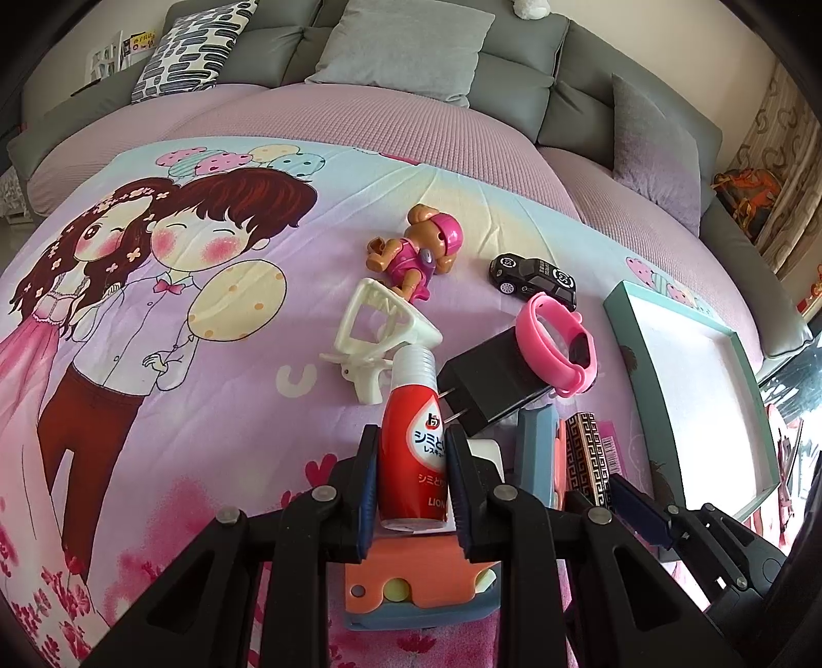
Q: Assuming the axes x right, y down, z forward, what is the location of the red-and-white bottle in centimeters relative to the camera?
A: (0.1, 4.3, 9.4)
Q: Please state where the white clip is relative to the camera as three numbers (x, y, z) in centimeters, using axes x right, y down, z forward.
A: (-1.9, 0.3, 13.1)
